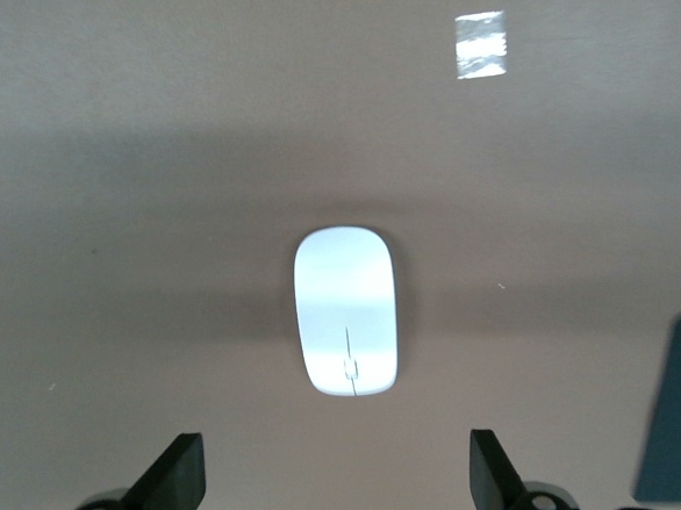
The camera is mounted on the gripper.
the mouse near (344, 273) depth along approach from fingertips - 11cm
gripper-frame up/down to the mouse near (344, 273) - up 5cm
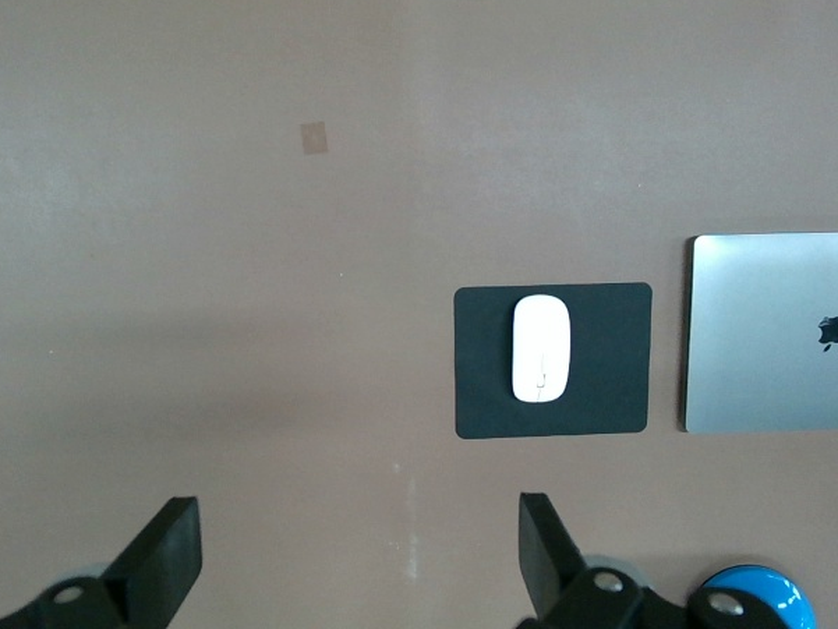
the white mouse near (541, 322) depth along approach from fingertips - 39cm
